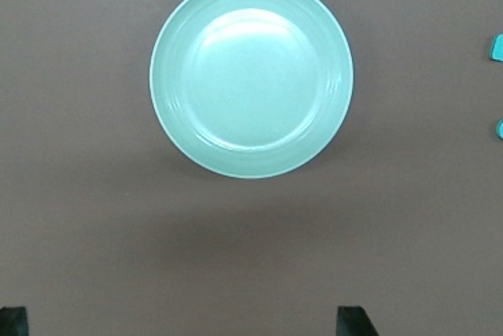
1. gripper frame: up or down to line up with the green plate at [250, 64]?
Shift up.
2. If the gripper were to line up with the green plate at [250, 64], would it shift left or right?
That's right.
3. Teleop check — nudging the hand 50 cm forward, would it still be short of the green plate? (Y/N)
N.
